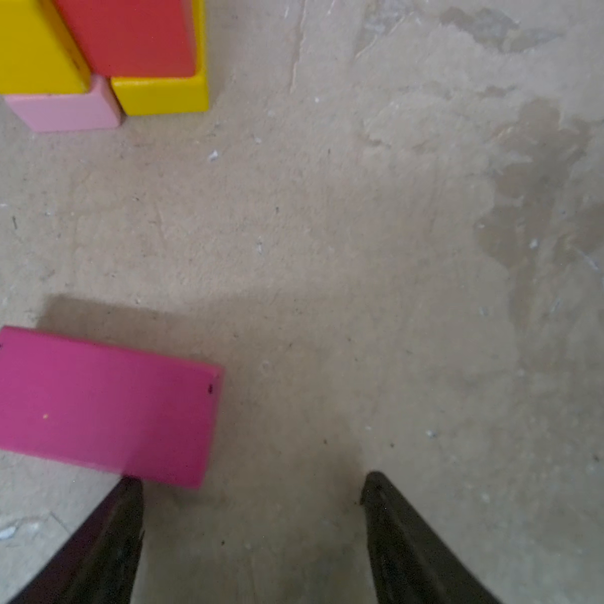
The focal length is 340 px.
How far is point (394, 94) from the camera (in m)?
0.117
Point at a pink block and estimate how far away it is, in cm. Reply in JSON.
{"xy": [83, 403], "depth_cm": 8.8}
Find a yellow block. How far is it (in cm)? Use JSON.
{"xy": [9, 39], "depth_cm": 8.1}
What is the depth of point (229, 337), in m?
0.105
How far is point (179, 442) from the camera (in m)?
0.086
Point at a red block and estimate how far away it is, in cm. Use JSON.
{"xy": [134, 36], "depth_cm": 8.5}
